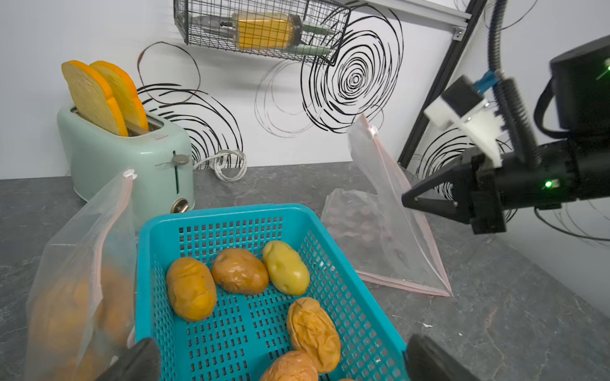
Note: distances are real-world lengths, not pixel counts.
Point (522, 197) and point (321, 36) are 37.5 cm apart.
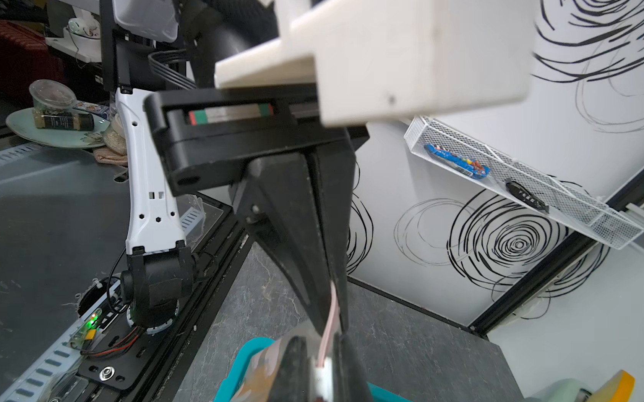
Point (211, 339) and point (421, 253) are 51.9 cm apart.
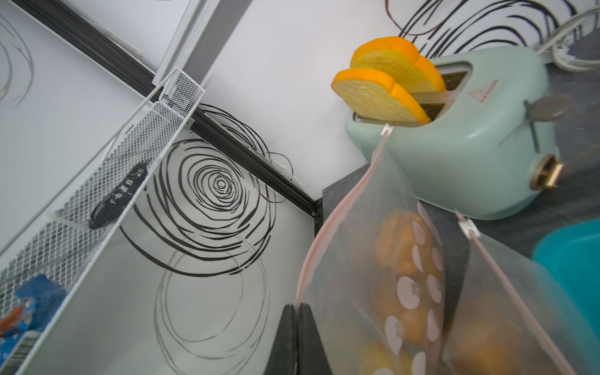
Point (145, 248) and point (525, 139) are 45.1 cm apart.
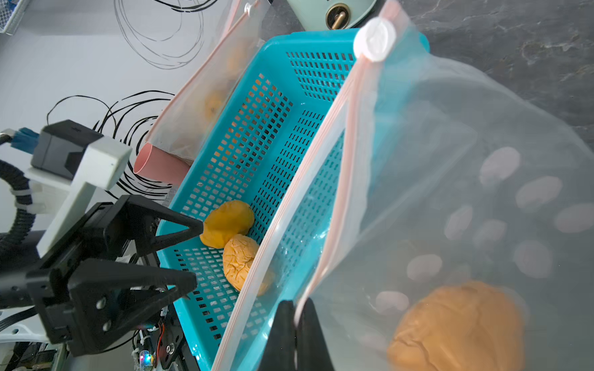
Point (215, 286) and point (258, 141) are 21.9 cm apart.
